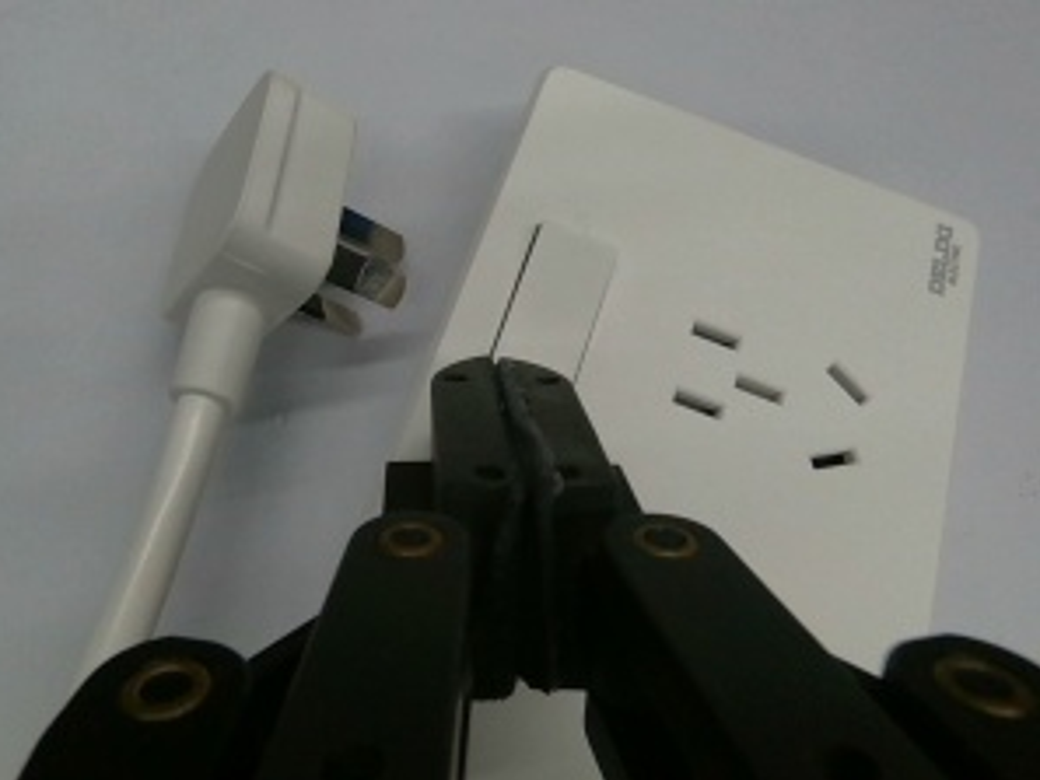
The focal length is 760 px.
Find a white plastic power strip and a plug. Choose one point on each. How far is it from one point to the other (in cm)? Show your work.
White plastic power strip: at (716, 278), depth ≈ 12.7 cm
Plug: at (281, 253), depth ≈ 10.9 cm
Difference in the image plane ≈ 6.9 cm
Depth difference = 12.7 - 10.9 = 1.8 cm
Distance = sqrt(difference in the image plane^2 + depth difference^2) = sqrt(6.9^2 + 1.8^2) = 7.1 cm
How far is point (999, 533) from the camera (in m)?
0.147
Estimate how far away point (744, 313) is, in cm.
12.6
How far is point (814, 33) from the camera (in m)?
0.180
